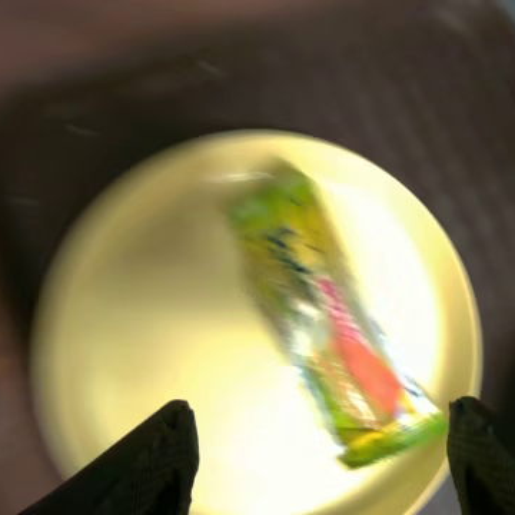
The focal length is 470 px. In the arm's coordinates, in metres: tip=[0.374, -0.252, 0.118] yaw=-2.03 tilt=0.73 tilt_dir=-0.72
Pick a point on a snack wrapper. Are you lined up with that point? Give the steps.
Snack wrapper: at (381, 415)
Where the gripper would land if lowered vertically: (253, 393)
Gap right in the picture: about 0.057 m
Gap up in the picture: about -0.009 m
Picture right, in the arm's axes = (cos(yaw), sin(yaw)) = (cos(-2.03), sin(-2.03)) = (-0.443, -0.896)
Picture up, in the arm's axes = (-sin(yaw), cos(yaw)) = (0.896, -0.443)
Move = gap right * picture right + gap up * picture up = 0.057 * (-0.443, -0.896) + (-0.009) * (0.896, -0.443) = (-0.033, -0.047) m
New position = tip + move = (0.374, -0.252) + (-0.033, -0.047) = (0.341, -0.299) m
Distance to move = sqrt((-0.033)^2 + (-0.047)^2) = 0.057 m
Lined up (within 0.02 m)? 0.057 >= 0.02, so no
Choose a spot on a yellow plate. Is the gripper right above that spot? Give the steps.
Yellow plate: at (152, 336)
Where the gripper would land if lowered vertically: (253, 393)
Gap right in the picture: about -0.045 m
Gap up in the picture: about 0.023 m
Picture right, in the arm's axes = (cos(yaw), sin(yaw)) = (cos(-2.03), sin(-2.03)) = (-0.443, -0.896)
Picture up, in the arm's axes = (-sin(yaw), cos(yaw)) = (0.896, -0.443)
Move = gap right * picture right + gap up * picture up = -0.045 * (-0.443, -0.896) + 0.023 * (0.896, -0.443) = (0.041, 0.030) m
New position = tip + move = (0.374, -0.252) + (0.041, 0.030) = (0.415, -0.222) m
Distance to move = sqrt(0.041^2 + 0.030^2) = 0.051 m
Lined up (within 0.02 m)? 0.051 >= 0.02, so no
